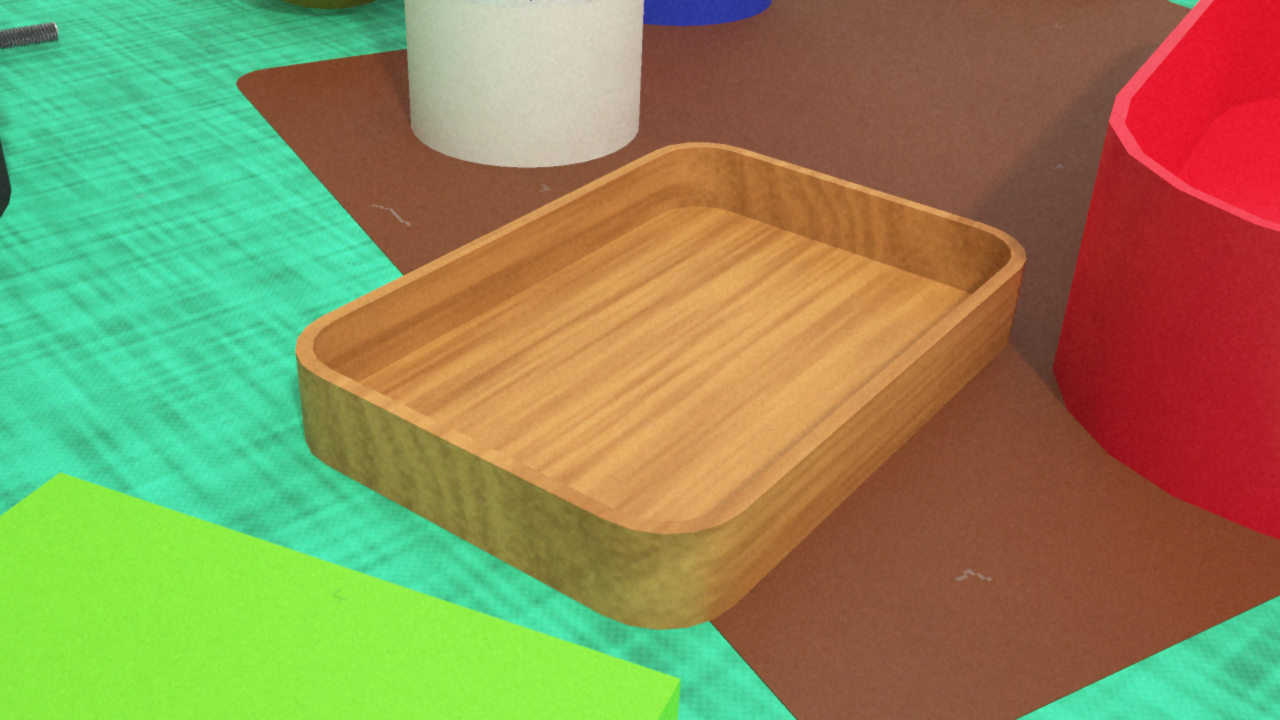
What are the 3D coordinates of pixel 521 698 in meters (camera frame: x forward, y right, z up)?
(0.127, -0.011, -0.031)

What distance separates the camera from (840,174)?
1.117ft

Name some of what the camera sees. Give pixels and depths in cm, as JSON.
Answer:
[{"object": "bolt", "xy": [28, 35], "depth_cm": 38.8}]

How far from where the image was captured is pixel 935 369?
24.1cm

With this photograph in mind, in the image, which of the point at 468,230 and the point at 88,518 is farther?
the point at 468,230

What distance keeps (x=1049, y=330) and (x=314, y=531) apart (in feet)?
0.497

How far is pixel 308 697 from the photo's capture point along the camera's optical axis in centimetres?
12.6

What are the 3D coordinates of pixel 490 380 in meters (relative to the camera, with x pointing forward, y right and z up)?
(0.248, -0.027, -0.004)

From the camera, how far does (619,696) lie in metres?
0.127

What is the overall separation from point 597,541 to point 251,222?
0.149 m

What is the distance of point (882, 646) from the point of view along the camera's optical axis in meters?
0.197

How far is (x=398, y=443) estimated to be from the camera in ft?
0.701

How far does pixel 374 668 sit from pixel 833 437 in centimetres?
10.1

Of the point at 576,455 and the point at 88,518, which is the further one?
the point at 576,455

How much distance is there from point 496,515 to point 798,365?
0.075 m

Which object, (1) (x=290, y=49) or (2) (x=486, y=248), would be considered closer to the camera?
(2) (x=486, y=248)

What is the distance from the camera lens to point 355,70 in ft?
1.282

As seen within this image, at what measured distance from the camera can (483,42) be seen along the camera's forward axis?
0.321 m
